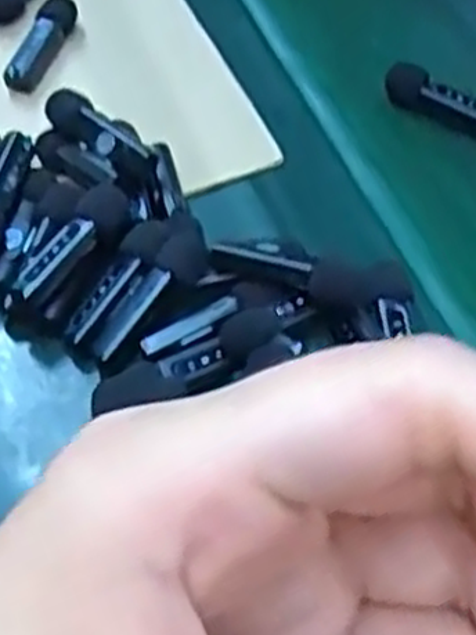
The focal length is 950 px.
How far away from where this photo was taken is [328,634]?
0.427 ft

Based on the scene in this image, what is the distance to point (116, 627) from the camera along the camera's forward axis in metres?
0.10

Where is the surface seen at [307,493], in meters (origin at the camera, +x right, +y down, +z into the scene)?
(0.008, 0.020, 0.107)

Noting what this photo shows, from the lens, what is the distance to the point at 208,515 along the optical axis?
0.10 meters

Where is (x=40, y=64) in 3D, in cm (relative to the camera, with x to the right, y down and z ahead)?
(-10.4, -13.3, 49.6)

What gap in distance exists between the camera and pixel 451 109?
0.50 meters

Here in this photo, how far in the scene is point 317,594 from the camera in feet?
0.42

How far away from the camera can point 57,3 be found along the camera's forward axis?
20.12 inches

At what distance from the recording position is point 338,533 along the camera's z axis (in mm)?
131

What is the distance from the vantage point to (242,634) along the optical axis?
12.7 centimetres

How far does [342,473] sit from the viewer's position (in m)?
0.11
